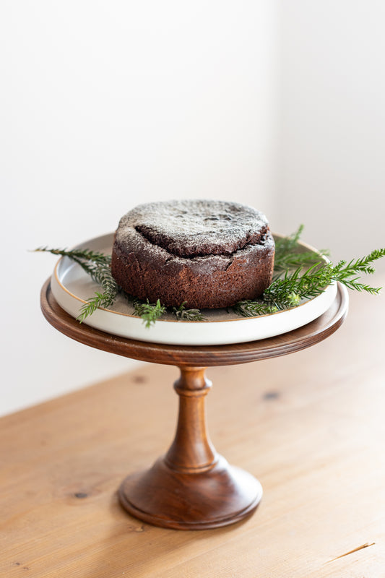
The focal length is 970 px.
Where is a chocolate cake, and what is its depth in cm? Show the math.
Location: (193, 253)
Endpoints: (113, 251), (273, 254)
Size in the image = √((273 - 113)² + (254 - 251)²) = 160 px
True size ≈ 15.2 cm
Distance from the camera = focal length · true size / size in the image = 970 · 15.2 / 160 = 92.2 cm
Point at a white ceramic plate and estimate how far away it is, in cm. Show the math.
Location: (168, 326)
Endpoints: (53, 294), (324, 311)
Size in the image = √((324 - 53)² + (311 - 294)²) = 272 px
True size ≈ 24.5 cm
Distance from the camera = focal length · true size / size in the image = 970 · 24.5 / 272 = 87.4 cm
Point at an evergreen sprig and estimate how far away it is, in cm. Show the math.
Location: (96, 274)
Endpoints: (76, 249), (109, 305)
Size in the image = √((109 - 76)² + (305 - 249)²) = 65 px
True size ≈ 6.7 cm
Distance from the camera = focal length · true size / size in the image = 970 · 6.7 / 65 = 100.0 cm
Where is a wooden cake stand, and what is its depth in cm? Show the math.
Location: (191, 449)
Endpoints: (180, 529), (204, 347)
Size in the image = √((204 - 180)² + (529 - 347)²) = 184 px
True size ≈ 19.7 cm
Distance from the camera = focal length · true size / size in the image = 970 · 19.7 / 184 = 103.9 cm
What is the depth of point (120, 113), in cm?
132.2
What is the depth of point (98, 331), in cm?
88.9
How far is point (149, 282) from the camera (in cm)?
90.9
